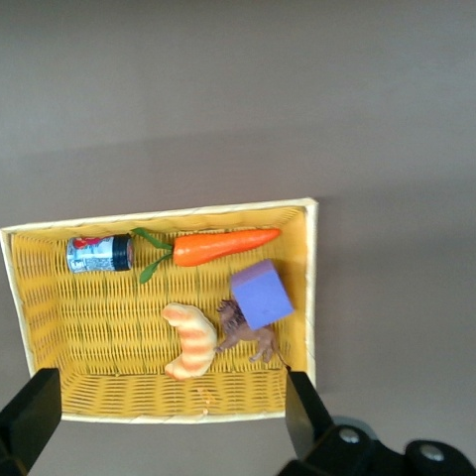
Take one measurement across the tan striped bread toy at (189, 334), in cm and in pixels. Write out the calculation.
Real span ≈ 10.0 cm
Edge pixels: (188, 306), (192, 376)
Apparent span = √((192 - 188)² + (376 - 306)²) = 70 px
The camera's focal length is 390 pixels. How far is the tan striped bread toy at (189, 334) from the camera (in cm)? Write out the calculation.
Depth = focal length · real span / apparent span = 390 · 10.0 / 70 = 55.7 cm
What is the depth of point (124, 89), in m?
0.496
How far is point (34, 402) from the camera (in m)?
0.125
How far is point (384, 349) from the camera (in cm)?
55.0
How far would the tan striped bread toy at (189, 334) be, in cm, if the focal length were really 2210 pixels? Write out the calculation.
Depth = focal length · real span / apparent span = 2210 · 10.0 / 70 = 315.7 cm
